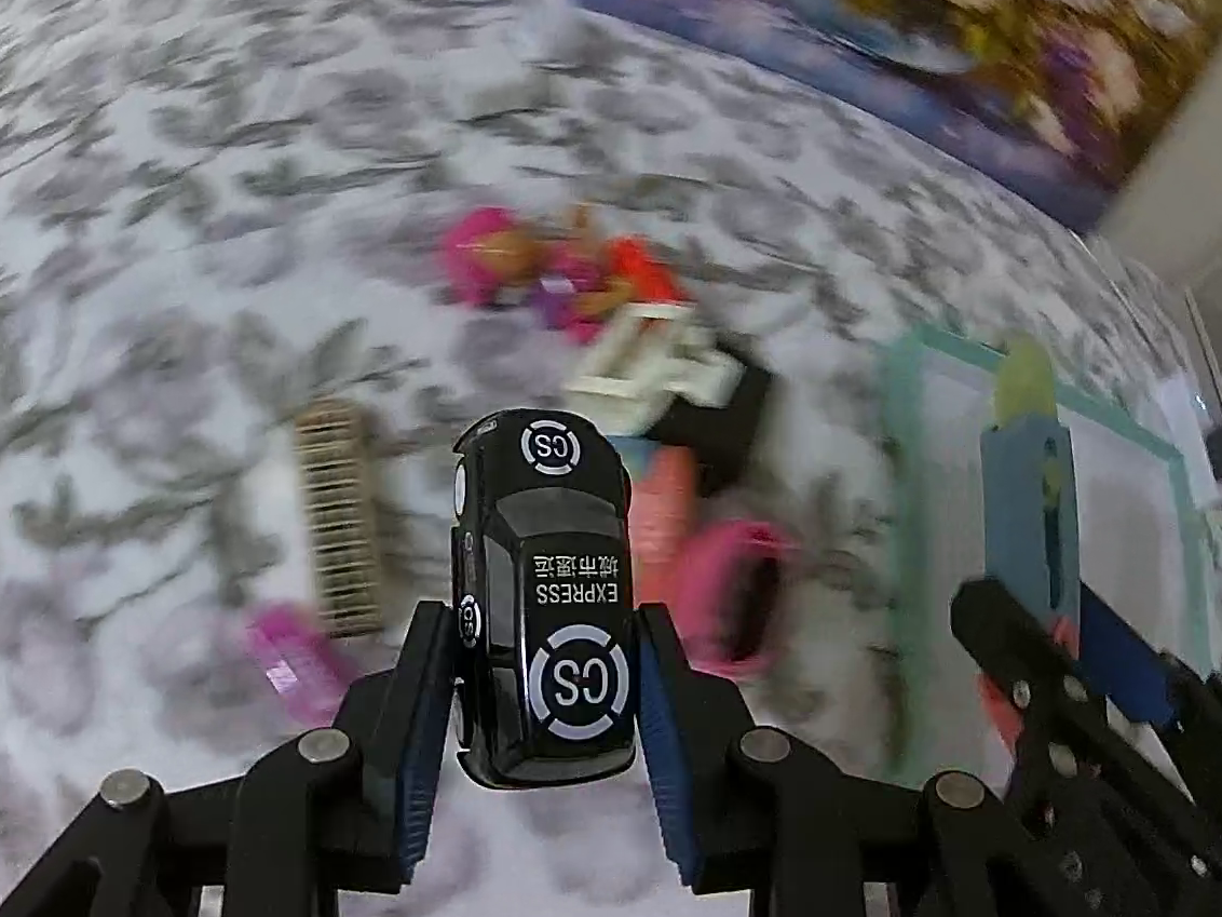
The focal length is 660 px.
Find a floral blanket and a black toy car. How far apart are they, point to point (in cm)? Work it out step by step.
Floral blanket: at (7, 365), depth ~ 22.2 cm
Black toy car: at (540, 486), depth ~ 11.6 cm
Difference in the image plane ~ 23.8 cm
Depth difference = 22.2 - 11.6 = 10.6 cm
Total distance = sqrt(difference in the image plane**2 + depth difference**2) = sqrt(23.8**2 + 10.6**2) = 26.1 cm
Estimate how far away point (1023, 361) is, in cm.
15.5
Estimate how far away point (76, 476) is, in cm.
21.3
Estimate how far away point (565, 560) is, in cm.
10.7
